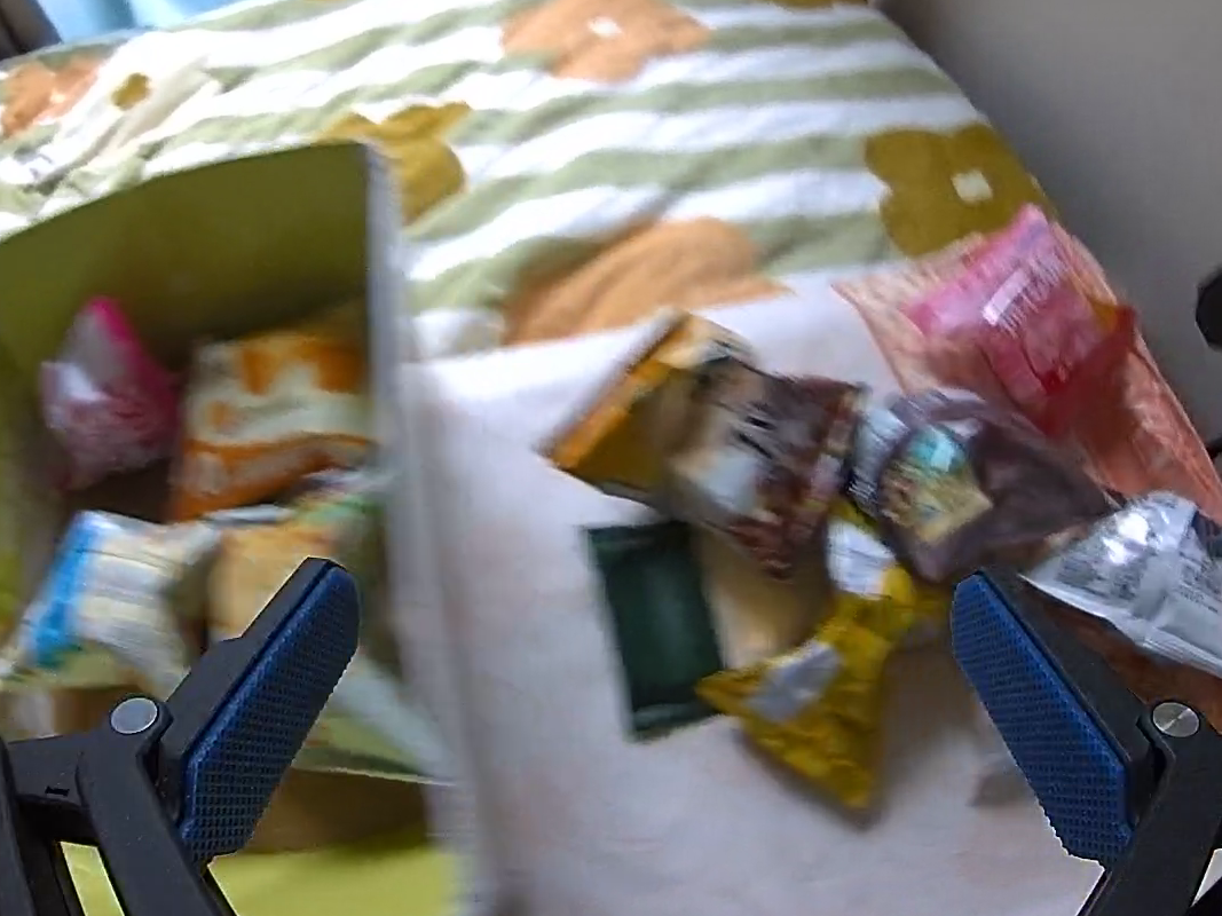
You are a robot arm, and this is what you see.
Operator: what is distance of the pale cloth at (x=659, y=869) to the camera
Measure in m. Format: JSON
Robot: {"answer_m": 0.224}
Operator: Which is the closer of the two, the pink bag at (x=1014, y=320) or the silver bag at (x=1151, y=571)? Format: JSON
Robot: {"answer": "silver bag"}
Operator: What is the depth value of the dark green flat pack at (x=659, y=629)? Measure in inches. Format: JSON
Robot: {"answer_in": 11.3}
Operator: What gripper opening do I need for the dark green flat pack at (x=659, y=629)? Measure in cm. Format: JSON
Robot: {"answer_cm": 4.5}
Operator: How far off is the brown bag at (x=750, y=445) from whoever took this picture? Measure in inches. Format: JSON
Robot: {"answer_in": 10.9}
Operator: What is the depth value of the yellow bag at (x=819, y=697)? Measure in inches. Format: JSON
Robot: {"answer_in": 9.7}
